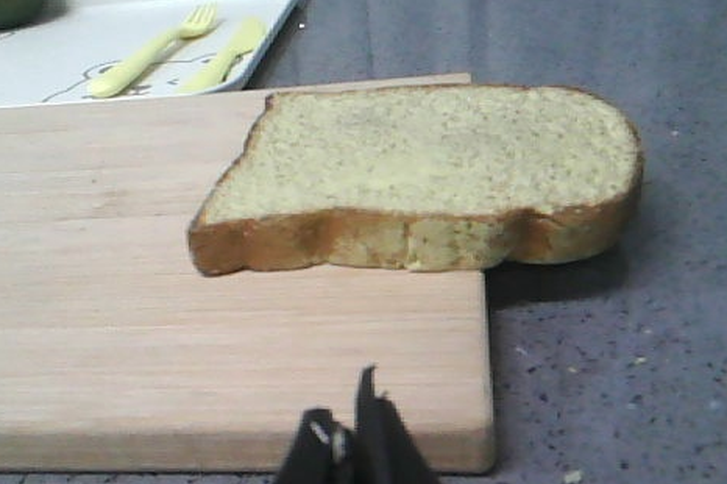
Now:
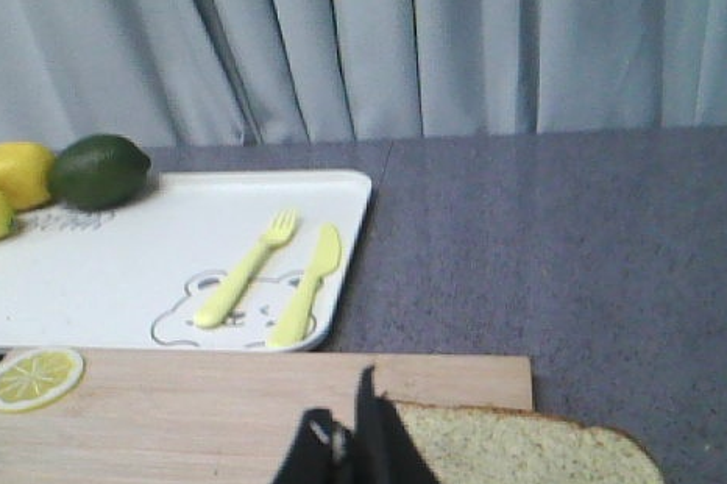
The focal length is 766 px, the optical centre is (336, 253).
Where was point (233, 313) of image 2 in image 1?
[136, 86]
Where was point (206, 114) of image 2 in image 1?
out of view
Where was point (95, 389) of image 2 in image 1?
out of view
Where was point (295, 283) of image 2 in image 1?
[209, 60]
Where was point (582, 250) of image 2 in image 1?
[533, 16]
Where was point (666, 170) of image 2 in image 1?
out of view
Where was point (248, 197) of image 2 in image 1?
[166, 11]
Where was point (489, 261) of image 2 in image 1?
[429, 32]
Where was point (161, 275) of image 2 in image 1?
[59, 67]
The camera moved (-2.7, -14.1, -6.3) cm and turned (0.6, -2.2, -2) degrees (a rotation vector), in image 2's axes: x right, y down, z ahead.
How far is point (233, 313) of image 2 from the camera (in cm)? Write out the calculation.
Match in image 1: (136, 86)
Lens distortion: small
With the camera's turn undone = (136, 86) rotated by (-0.6, 2.2, 2) degrees = (173, 90)
Parallax in y = 90 - 313 = -223 px
Pixels from centre = 90 - 253 = -163 px
Depth = (focal length * move down - pixels from centre * move ahead) / parallax = (766 * (-14.1) - (-163) * (-6.3)) / (-223) = (-10800.6 - 1026.9) / (-223) = -11827.5 / (-223) = 53.0 cm
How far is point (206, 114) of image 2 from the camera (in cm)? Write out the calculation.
Match in image 1: out of view, so can't triangulate
Depth by eye ~ 80.5 cm
